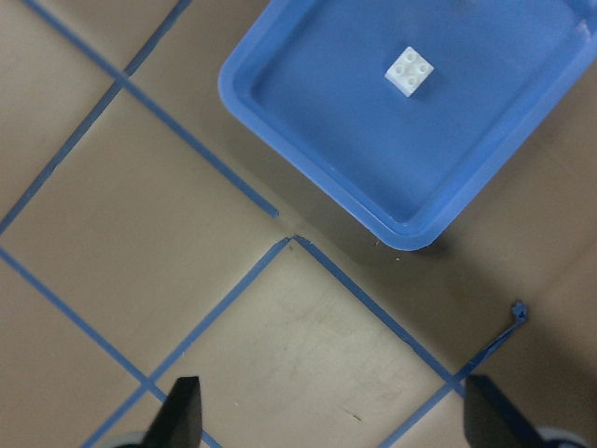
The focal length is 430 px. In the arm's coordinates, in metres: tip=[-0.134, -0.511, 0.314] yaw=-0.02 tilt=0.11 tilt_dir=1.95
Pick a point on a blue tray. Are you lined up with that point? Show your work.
Blue tray: at (308, 158)
Where the gripper would land: (327, 277)
Error right in the picture ~ -0.014 m
Error up in the picture ~ 0.116 m
Picture right, in the arm's axes = (cos(yaw), sin(yaw)) = (cos(-0.02), sin(-0.02)) = (1.000, -0.020)
Picture up, in the arm's axes = (-sin(yaw), cos(yaw)) = (0.020, 1.000)
Move = error right * picture right + error up * picture up = -0.014 * (1.000, -0.020) + 0.116 * (0.020, 1.000) = (-0.012, 0.116) m
Goal = tip + move = (-0.134, -0.511) + (-0.012, 0.116) = (-0.146, -0.395) m
Distance to move = sqrt((-0.012)**2 + 0.116**2) = 0.117 m
Lined up (within 0.02 m)? 0.117 >= 0.02, so no
